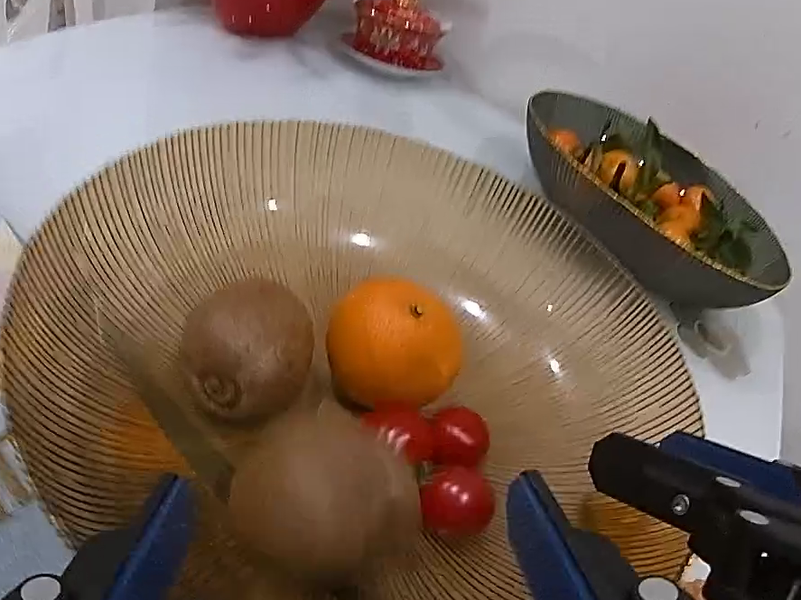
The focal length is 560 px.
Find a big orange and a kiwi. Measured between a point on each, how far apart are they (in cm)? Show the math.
Big orange: at (393, 338), depth ≈ 21.7 cm
Kiwi: at (247, 343), depth ≈ 20.3 cm
Offset in the image plane ≈ 5.4 cm
Depth offset = 21.7 - 20.3 = 1.4 cm
Total distance = sqrt(offset in the image plane^2 + depth offset^2) = sqrt(5.4^2 + 1.4^2) = 5.6 cm
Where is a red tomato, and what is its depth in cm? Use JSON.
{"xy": [459, 502], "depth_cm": 19.6}
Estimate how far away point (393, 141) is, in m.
0.29
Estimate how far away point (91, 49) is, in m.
0.46
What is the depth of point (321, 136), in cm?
27.8
